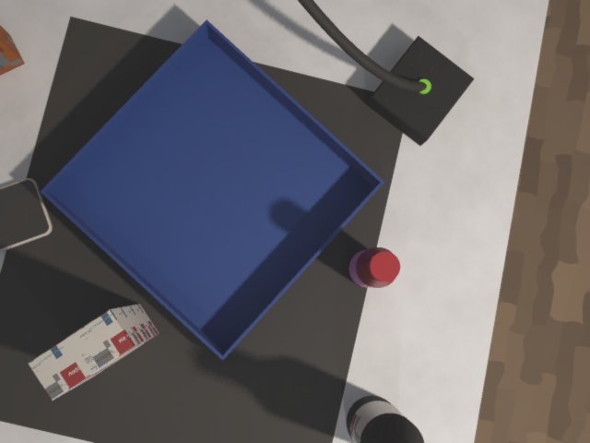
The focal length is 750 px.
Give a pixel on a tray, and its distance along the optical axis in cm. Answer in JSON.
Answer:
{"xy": [213, 188], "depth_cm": 86.3}

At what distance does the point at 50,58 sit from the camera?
34.23 inches

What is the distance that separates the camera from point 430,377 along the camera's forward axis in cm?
86.2

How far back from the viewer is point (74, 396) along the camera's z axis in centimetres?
83.9

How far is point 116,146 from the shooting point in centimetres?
86.1

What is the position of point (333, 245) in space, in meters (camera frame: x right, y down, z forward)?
(0.045, 0.028, 0.868)

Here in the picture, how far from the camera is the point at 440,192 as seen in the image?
88.0 cm

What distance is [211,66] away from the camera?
87.5cm

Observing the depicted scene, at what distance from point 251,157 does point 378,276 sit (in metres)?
0.229

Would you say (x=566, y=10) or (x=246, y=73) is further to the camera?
(x=566, y=10)

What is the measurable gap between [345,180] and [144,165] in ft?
0.767

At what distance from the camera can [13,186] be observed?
84.7 centimetres

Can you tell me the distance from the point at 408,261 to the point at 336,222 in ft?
0.317

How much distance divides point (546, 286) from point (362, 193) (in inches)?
38.80

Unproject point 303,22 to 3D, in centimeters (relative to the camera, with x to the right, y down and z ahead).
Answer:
(1.0, -23.7, 88.8)

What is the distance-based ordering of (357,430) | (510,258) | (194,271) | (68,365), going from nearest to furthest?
1. (68,365)
2. (357,430)
3. (194,271)
4. (510,258)

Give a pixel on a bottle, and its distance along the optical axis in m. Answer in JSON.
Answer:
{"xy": [373, 268], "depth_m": 0.733}

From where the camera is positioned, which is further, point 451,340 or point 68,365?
point 451,340

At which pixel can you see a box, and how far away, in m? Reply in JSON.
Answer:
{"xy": [92, 349], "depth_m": 0.669}

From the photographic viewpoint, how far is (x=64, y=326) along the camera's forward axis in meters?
0.845
